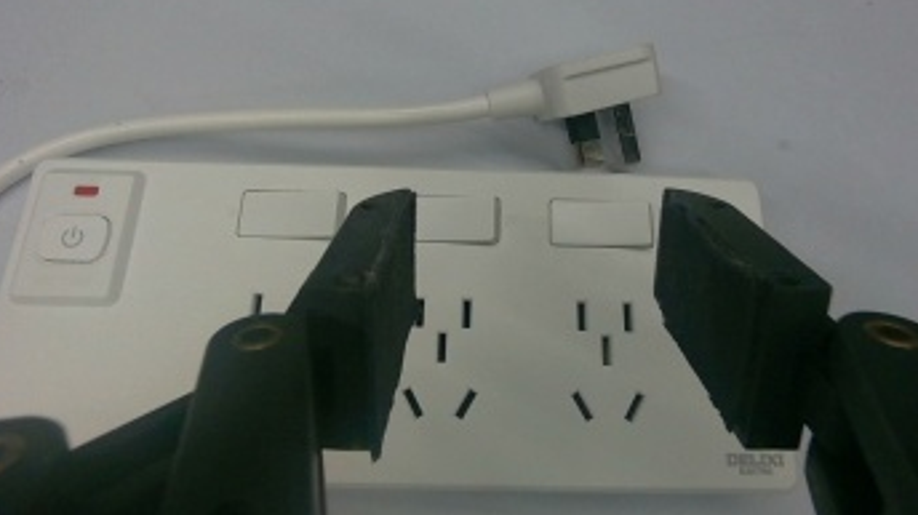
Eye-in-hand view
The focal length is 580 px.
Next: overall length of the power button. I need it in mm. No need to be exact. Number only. 18
